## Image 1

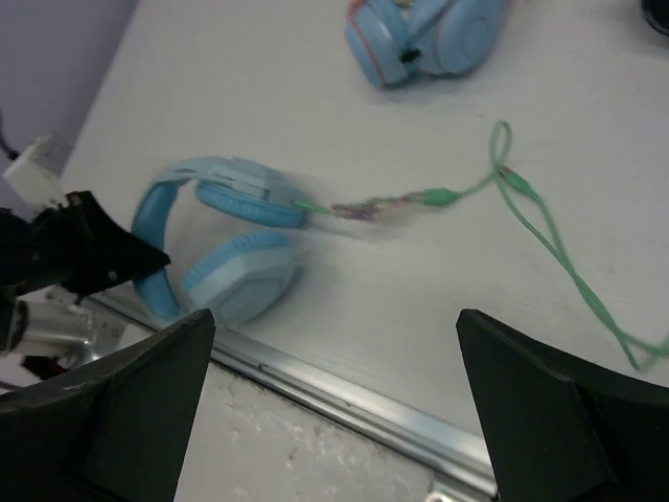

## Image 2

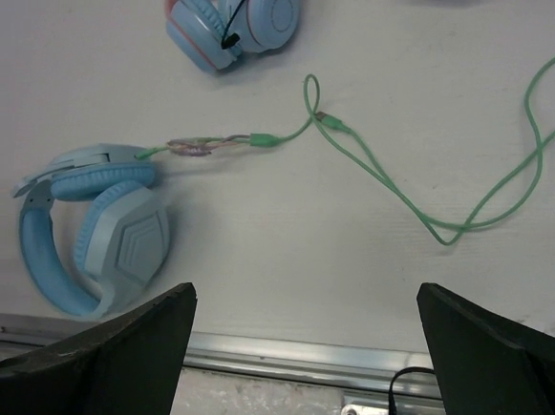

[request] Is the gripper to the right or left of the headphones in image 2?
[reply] Right
